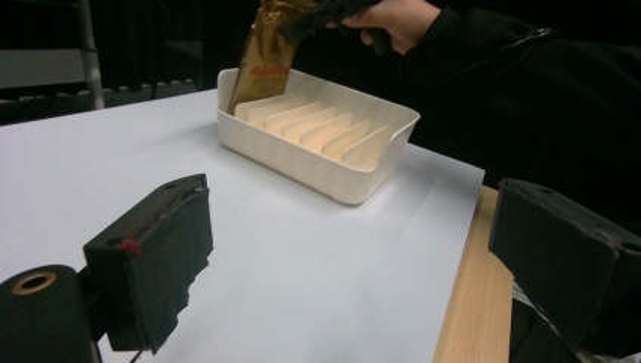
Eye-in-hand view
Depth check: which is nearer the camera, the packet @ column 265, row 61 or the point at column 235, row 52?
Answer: packet @ column 265, row 61
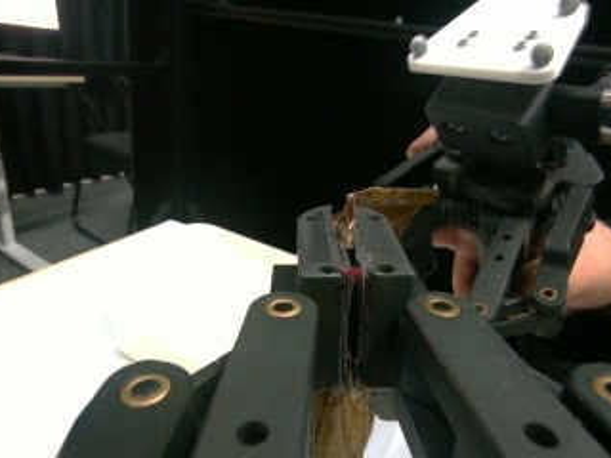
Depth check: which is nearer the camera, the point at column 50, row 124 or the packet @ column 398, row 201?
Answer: packet @ column 398, row 201
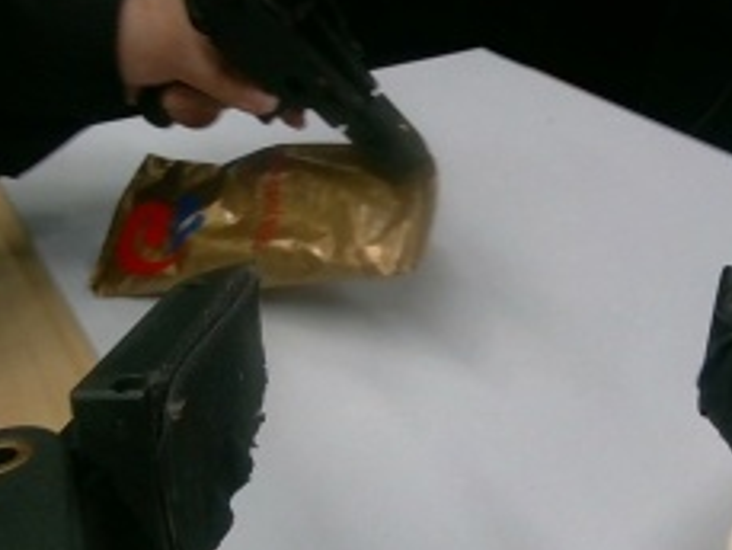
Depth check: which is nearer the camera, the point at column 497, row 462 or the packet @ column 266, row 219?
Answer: point at column 497, row 462
